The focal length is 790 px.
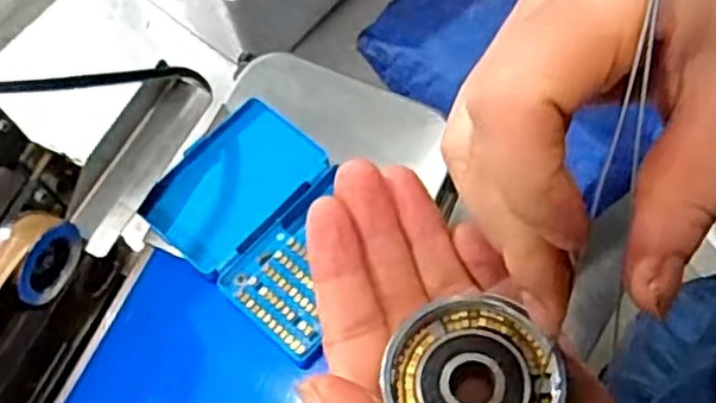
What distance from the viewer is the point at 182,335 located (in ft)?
1.539

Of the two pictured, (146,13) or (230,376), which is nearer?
(230,376)

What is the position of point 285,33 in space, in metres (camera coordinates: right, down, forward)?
(-0.063, -0.146, 0.702)

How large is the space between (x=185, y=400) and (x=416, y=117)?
0.742 feet

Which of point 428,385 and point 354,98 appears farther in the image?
point 354,98

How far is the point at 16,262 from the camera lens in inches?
16.71

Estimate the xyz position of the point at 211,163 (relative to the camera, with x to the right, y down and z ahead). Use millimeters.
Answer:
(-92, -24, 507)

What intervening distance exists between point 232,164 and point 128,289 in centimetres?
10.0

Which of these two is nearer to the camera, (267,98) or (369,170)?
(369,170)

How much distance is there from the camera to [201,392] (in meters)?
0.459

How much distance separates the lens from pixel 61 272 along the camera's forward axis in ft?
1.483

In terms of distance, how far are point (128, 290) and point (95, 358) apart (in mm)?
52

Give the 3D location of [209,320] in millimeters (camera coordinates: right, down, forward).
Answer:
(-88, 71, 474)

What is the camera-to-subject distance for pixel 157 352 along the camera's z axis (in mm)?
464

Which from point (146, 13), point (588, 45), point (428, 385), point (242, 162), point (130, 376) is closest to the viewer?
point (588, 45)

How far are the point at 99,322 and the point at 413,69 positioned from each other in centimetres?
27.3

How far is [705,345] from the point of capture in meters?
0.263

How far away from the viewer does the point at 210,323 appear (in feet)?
1.553

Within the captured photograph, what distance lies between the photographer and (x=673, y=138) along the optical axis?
6.60 inches

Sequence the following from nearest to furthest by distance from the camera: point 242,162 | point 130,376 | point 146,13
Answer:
1. point 130,376
2. point 242,162
3. point 146,13

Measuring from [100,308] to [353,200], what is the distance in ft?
1.057

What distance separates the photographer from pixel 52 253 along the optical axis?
0.447 meters

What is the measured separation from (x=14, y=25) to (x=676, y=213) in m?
0.750
